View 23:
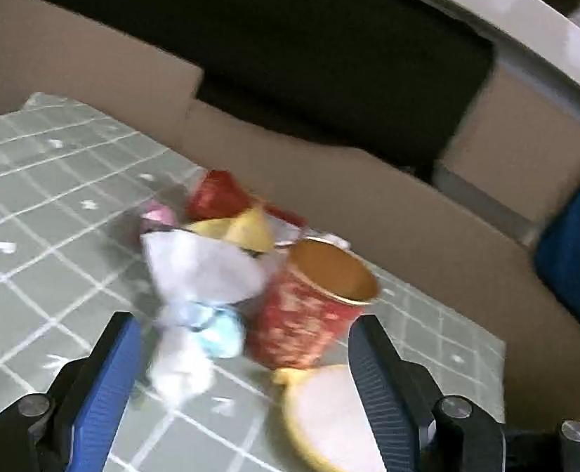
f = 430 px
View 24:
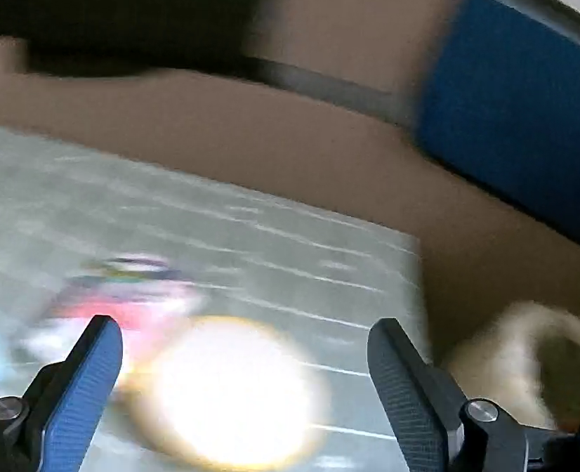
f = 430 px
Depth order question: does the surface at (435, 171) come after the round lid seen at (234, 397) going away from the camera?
Yes.
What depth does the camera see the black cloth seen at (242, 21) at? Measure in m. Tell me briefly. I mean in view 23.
Close to 0.428 m.
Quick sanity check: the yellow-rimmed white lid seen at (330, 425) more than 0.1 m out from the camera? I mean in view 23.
Yes.
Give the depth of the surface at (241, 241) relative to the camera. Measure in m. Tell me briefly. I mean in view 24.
Estimated at 0.382 m.
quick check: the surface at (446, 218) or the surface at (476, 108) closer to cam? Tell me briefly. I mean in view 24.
The surface at (476, 108).
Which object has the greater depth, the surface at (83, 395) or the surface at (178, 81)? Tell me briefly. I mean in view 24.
the surface at (178, 81)
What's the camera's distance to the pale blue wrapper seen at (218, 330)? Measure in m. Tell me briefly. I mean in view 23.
Maybe 0.258 m.
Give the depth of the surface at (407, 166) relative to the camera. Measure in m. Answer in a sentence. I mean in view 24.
I'd say 0.447 m.
